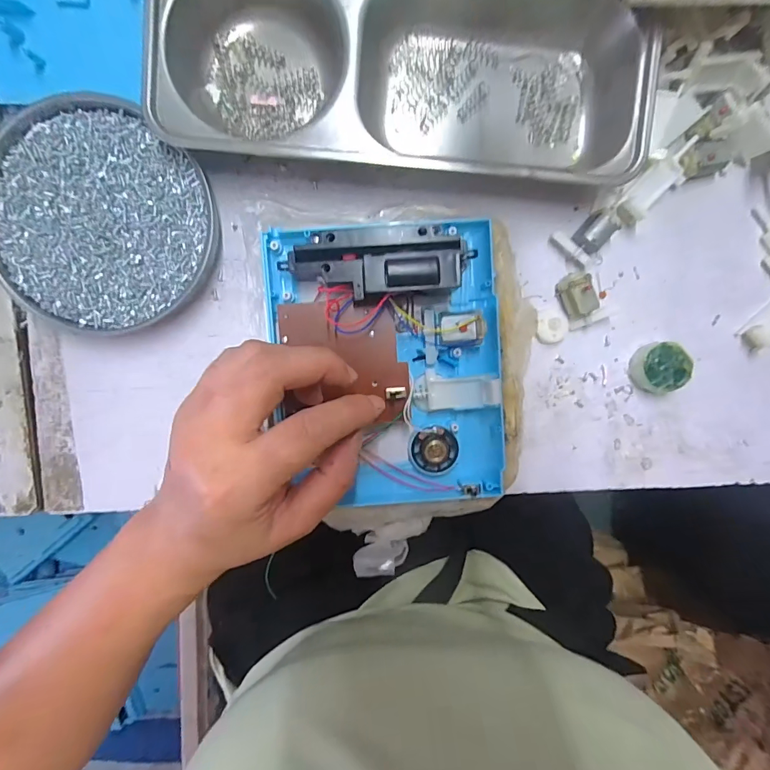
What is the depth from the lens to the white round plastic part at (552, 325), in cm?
28.6
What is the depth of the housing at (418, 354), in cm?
24.4
